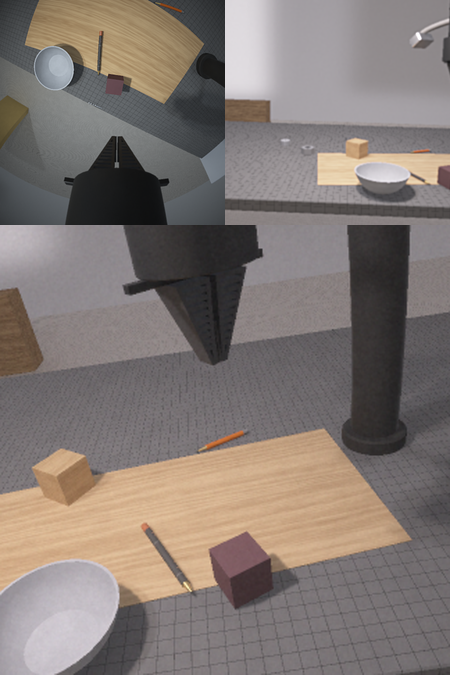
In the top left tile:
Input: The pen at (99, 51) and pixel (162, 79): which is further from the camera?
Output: pixel (162, 79)
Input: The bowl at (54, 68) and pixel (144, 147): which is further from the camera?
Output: pixel (144, 147)
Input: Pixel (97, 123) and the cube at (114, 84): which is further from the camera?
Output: pixel (97, 123)
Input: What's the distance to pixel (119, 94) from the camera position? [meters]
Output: ~0.337 meters
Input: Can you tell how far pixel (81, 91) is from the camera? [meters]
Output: ~0.385 meters
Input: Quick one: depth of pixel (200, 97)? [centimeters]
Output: ~37.7 centimeters
